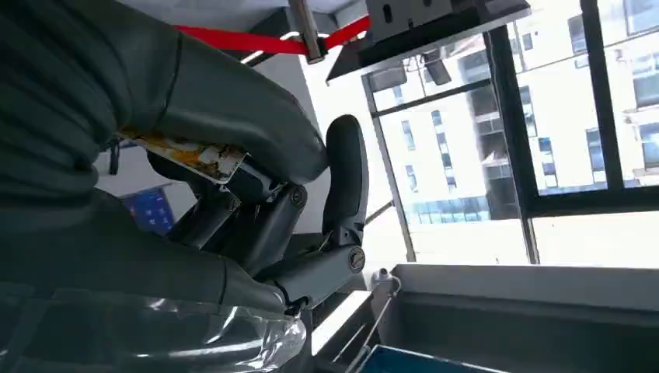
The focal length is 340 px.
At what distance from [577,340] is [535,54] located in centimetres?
230.5

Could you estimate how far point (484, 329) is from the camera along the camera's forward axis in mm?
3023

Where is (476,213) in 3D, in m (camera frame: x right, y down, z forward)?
(1.492, 0.252, 3.414)

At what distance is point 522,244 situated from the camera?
323.2 centimetres

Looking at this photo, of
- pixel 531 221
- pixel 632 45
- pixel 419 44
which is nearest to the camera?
pixel 419 44

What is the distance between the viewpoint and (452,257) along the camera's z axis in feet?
12.118

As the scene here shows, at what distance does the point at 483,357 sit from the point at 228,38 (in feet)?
11.015

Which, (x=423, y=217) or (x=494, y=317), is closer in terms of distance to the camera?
(x=494, y=317)

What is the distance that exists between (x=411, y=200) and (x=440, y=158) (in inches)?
23.01

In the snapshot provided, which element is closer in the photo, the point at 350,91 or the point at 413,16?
the point at 413,16

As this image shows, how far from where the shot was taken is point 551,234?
3080mm

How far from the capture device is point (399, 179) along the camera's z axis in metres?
3.783

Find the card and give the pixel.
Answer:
(187,153)

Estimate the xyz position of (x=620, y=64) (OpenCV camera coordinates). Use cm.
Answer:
(216.9, -92.4, 248.9)

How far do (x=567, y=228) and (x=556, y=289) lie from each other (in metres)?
0.601

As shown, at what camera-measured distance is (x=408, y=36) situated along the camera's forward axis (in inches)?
32.63

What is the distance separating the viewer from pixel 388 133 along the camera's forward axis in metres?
3.689

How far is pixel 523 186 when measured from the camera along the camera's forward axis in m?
3.006
